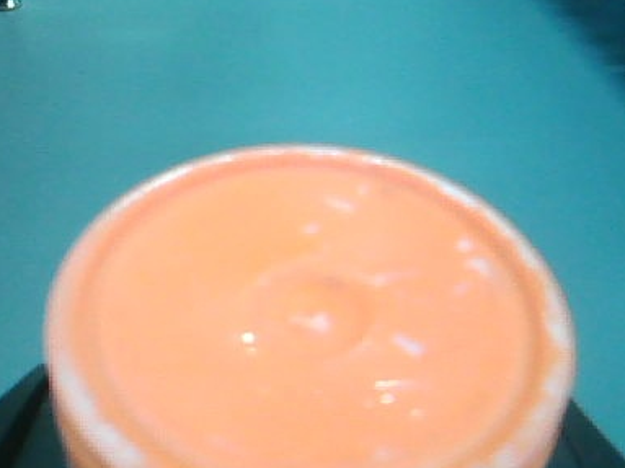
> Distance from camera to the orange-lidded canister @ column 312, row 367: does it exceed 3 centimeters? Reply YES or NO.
YES
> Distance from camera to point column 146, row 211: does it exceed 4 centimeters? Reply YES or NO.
YES
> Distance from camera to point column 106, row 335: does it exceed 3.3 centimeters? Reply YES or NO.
YES
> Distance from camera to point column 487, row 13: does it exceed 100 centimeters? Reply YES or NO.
YES
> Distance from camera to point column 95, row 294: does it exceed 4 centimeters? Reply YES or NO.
YES
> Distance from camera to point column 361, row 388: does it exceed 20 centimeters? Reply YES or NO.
NO
